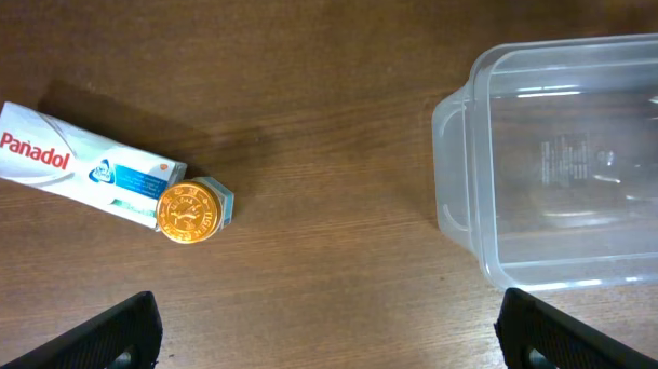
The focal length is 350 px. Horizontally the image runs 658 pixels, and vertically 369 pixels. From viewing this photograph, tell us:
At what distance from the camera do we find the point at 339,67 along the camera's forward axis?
0.897 feet

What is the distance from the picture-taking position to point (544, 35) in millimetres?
282

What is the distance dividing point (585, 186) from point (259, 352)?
30.0cm

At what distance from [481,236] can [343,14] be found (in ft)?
0.643

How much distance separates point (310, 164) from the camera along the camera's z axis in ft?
0.901

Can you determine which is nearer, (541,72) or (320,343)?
(541,72)

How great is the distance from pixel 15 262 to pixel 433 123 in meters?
0.338

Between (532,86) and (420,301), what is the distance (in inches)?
7.69

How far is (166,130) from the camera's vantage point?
10.54 inches

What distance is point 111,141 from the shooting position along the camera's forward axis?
0.239 meters

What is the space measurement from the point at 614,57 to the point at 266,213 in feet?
0.809

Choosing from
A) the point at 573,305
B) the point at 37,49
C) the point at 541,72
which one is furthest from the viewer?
the point at 573,305

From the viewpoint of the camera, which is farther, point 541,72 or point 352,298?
point 352,298

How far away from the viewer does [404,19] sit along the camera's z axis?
275mm

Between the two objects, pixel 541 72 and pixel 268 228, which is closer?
pixel 541 72

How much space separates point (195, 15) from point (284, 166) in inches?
5.25

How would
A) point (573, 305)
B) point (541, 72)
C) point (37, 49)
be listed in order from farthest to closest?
1. point (573, 305)
2. point (37, 49)
3. point (541, 72)

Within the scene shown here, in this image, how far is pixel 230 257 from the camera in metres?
0.274

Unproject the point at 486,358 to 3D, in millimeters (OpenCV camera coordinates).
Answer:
(132, 146, 289)

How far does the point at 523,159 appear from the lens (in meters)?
0.283

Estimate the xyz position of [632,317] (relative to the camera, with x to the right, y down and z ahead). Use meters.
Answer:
(0.261, 0.115, 0.295)

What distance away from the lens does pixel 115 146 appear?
238mm

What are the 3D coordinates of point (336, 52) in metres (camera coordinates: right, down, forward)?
(0.006, -0.103, 0.273)
